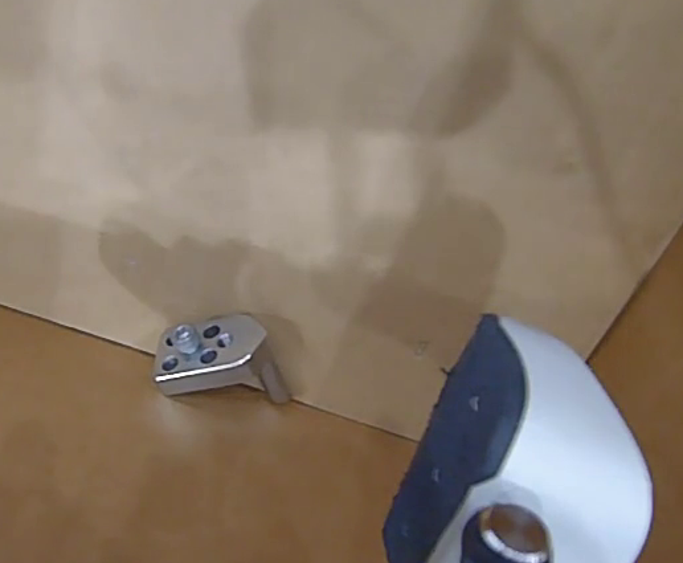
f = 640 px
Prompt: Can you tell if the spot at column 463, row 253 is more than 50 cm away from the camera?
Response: No

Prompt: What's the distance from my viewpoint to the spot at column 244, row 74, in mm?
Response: I'd say 199 mm.

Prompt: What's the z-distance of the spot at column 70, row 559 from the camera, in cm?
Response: Roughly 15.2 cm.

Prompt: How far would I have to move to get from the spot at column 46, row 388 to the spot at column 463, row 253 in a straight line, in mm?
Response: Approximately 148 mm.

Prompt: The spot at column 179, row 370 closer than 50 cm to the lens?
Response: Yes

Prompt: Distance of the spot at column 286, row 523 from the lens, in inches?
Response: The spot at column 286, row 523 sits about 7.6 in away.

